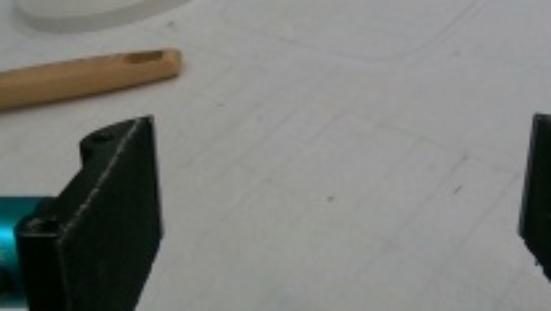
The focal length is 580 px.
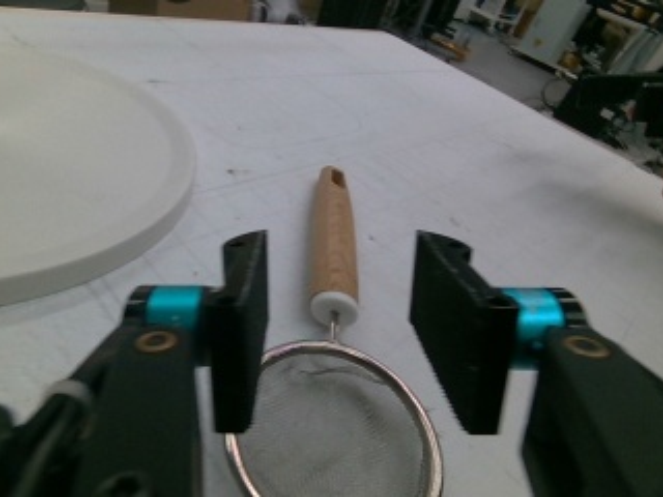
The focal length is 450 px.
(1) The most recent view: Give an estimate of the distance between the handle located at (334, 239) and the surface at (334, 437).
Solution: 9.1 centimeters
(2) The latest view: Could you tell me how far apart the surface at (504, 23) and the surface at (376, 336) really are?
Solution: 569.5 centimeters
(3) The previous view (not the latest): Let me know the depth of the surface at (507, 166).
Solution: 19.9 centimeters
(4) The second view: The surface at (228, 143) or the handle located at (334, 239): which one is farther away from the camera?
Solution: The surface at (228, 143)
